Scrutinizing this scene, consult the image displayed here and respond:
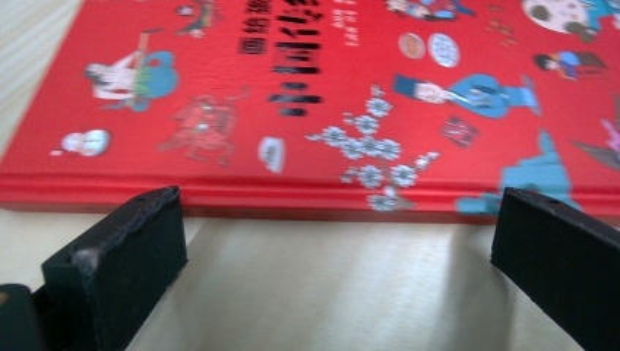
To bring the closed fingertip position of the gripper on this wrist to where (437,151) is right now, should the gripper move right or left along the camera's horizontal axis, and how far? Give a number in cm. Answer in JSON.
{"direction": "right", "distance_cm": 2.7}

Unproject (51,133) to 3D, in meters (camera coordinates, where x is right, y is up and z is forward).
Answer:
(-0.076, 0.012, 0.093)

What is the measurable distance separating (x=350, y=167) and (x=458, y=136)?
35 mm

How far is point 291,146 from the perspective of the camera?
0.303ft

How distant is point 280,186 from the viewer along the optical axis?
89 mm

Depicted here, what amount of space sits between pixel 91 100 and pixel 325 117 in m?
0.074

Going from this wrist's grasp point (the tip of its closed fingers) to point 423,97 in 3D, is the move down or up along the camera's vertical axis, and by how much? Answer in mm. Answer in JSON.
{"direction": "up", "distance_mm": 31}

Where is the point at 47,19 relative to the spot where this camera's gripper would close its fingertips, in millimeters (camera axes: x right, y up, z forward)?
(-127, 76, 28)

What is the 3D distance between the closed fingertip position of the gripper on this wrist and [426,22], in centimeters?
7.1

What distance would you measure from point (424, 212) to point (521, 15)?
9.2 centimetres

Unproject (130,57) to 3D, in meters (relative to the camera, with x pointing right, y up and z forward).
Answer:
(-0.060, 0.040, 0.106)

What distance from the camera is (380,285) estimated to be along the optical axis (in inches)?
3.62

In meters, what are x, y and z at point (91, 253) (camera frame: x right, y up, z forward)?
(-0.037, -0.013, 0.053)

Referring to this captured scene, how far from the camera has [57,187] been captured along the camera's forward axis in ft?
0.286

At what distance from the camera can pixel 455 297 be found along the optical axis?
91mm

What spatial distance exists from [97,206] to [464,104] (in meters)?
0.113

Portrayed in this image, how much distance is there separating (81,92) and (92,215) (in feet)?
0.133

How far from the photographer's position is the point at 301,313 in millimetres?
89

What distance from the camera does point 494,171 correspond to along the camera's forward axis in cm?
9.0

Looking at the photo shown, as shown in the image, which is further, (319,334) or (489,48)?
(489,48)

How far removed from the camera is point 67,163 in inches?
3.51

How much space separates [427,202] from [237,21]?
91 mm

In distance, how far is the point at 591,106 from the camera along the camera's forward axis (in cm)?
10.0
